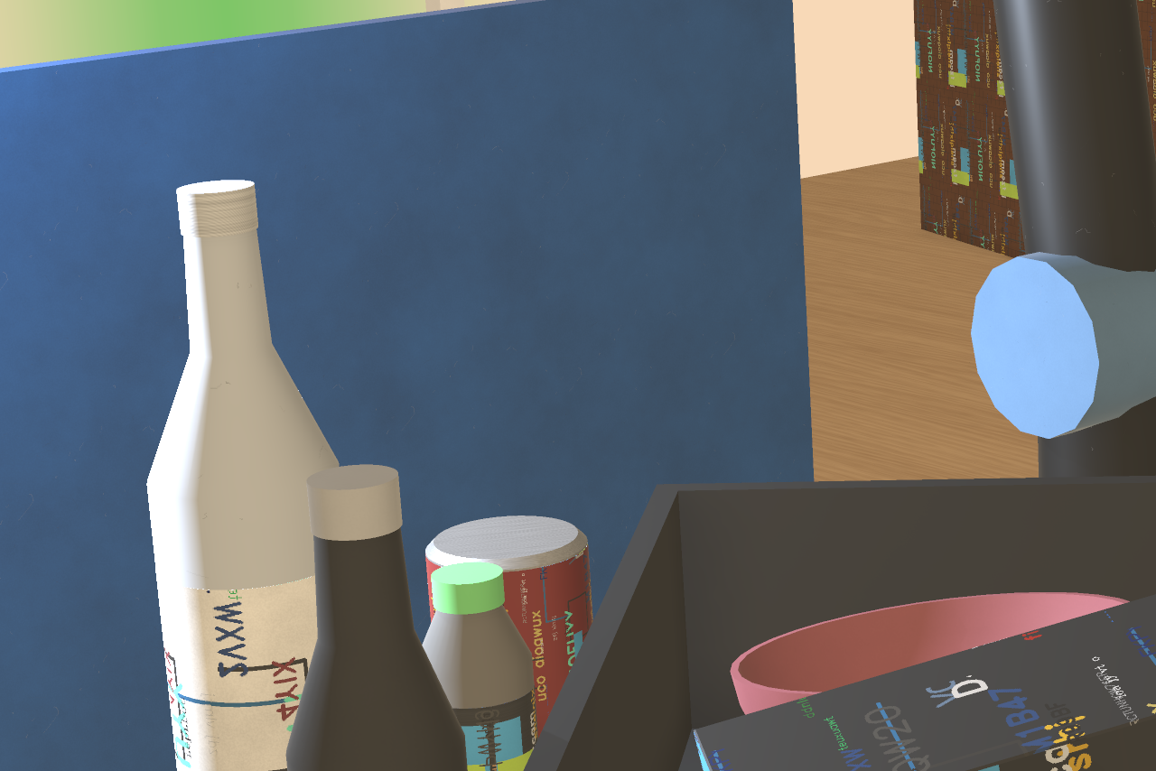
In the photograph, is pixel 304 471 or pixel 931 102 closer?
pixel 304 471

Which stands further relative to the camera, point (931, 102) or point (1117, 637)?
point (931, 102)

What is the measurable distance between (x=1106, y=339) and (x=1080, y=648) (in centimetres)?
34.0

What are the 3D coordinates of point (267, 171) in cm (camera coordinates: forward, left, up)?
(147.7, 17.2, 11.9)

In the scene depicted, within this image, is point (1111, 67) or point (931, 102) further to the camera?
point (931, 102)

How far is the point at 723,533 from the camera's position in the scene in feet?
4.031

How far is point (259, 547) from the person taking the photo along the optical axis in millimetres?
1022

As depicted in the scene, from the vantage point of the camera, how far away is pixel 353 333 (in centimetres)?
152.6

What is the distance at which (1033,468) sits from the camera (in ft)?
13.683

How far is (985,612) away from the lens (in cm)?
108.9

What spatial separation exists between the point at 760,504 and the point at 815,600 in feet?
0.171

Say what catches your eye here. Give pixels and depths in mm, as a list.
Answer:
- bottle (233, 506): 1017 mm

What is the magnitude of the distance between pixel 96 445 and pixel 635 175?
38.5 centimetres

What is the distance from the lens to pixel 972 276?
5612 millimetres

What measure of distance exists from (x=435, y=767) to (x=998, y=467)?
3.395m

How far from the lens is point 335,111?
149.6 cm

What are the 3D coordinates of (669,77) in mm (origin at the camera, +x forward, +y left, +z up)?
(1631, -56, 189)

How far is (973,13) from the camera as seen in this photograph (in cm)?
579.1
